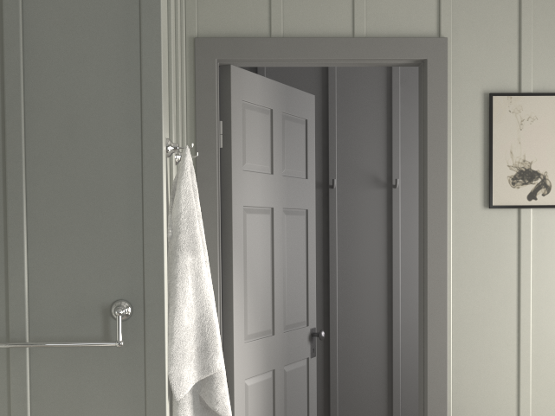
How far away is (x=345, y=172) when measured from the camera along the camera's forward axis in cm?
441

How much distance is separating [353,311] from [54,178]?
2.66 meters

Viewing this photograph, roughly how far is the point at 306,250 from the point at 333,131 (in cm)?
93

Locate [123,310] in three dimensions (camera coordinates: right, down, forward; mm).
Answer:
(-405, 268, 1987)

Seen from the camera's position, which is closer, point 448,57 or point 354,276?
point 448,57

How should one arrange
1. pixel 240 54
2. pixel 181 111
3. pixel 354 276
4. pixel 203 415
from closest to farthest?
pixel 203 415
pixel 181 111
pixel 240 54
pixel 354 276

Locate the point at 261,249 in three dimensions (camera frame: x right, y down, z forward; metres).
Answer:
(-0.07, 0.18, 3.31)

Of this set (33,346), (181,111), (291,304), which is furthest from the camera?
(291,304)

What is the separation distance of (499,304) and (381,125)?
1606 millimetres

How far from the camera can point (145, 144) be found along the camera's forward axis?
80.1 inches

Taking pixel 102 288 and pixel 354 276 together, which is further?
pixel 354 276

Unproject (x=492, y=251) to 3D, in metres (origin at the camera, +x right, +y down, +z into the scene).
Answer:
(0.87, 0.18, 3.11)

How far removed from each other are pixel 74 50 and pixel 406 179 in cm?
272

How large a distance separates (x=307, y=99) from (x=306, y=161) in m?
0.30

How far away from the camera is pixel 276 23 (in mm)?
3093

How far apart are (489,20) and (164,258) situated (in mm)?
1825

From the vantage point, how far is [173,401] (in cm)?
216

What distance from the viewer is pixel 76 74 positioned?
6.68 feet

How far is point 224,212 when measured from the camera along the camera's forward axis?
312 centimetres

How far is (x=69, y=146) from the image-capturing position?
2.03 metres

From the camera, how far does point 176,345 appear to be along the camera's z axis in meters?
2.06

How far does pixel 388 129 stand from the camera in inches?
174

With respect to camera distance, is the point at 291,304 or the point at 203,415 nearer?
the point at 203,415
